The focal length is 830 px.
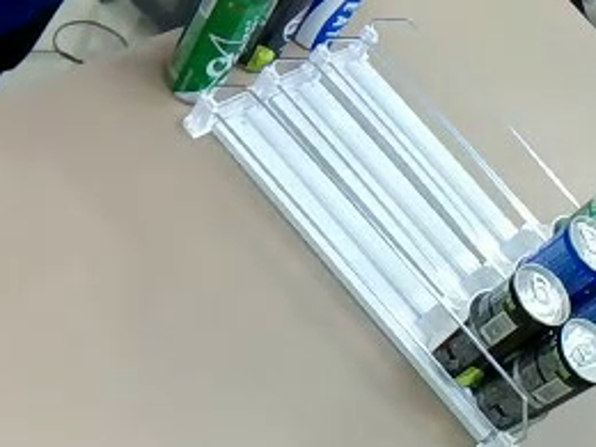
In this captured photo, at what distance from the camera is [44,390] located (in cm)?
52.2

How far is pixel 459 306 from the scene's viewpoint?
71.1cm

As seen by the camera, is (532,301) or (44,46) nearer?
(532,301)

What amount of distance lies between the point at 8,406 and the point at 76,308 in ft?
0.29

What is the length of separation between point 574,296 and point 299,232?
0.756 ft

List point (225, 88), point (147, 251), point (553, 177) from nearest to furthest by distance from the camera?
point (147, 251) → point (225, 88) → point (553, 177)

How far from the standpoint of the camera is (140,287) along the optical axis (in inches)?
23.42

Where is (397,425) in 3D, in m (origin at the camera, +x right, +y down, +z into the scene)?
(0.077, 0.156, 0.627)

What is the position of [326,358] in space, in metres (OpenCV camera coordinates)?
(0.022, 0.103, 0.631)

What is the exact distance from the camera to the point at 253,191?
0.69 metres

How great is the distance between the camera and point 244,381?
23.26 inches

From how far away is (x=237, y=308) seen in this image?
0.62 meters

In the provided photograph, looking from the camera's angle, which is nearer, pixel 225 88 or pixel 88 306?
pixel 88 306

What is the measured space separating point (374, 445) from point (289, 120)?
0.30m

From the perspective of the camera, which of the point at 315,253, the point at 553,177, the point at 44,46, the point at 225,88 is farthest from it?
the point at 44,46

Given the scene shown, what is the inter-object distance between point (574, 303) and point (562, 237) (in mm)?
57

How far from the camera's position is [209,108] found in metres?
0.69

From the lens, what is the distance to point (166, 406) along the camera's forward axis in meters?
0.55

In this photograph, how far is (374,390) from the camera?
2.082 ft

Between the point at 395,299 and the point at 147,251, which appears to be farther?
the point at 395,299

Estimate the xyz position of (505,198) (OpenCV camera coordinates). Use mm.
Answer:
(210, -28, 828)

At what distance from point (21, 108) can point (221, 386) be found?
0.27m

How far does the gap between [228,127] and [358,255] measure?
15.5 centimetres
